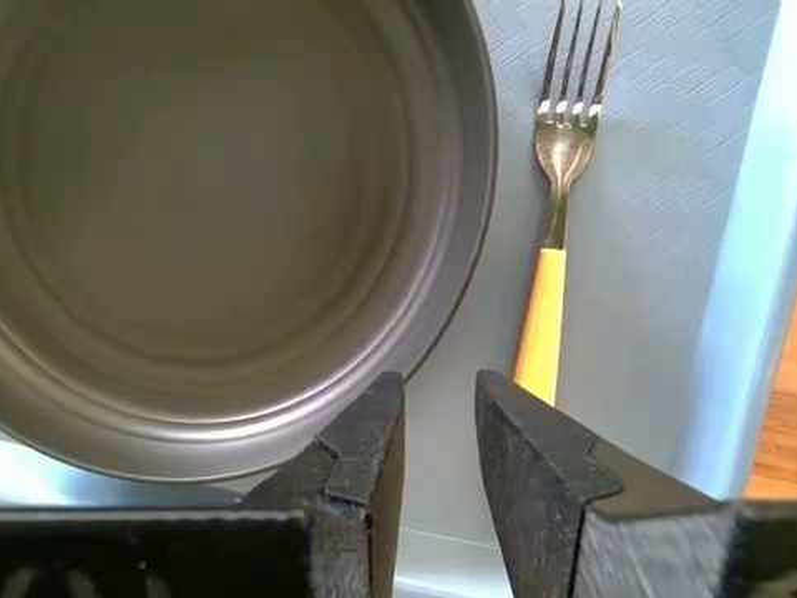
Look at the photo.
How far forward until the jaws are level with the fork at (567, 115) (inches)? around 5.2 inches
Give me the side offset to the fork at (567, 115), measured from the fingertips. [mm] right 59 millimeters
